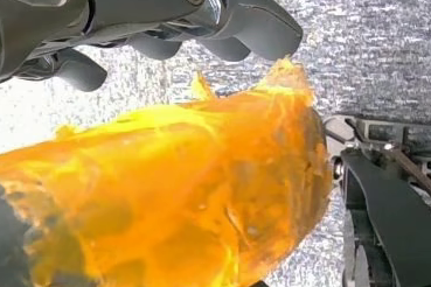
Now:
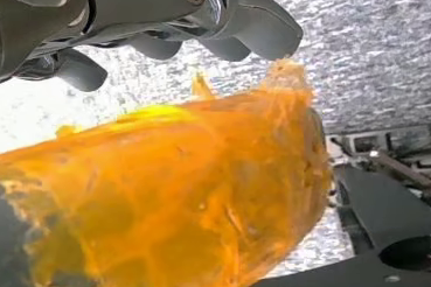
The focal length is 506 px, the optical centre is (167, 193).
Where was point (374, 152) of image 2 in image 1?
[388, 145]
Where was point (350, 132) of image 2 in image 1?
[367, 117]
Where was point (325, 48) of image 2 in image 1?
[360, 22]
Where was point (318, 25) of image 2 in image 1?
out of view
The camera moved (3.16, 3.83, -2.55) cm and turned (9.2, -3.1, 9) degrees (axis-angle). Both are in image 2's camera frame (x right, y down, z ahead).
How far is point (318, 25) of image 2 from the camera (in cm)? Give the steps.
Match in image 1: out of view, so can't triangulate
Depth by eye ≈ 57.4 cm
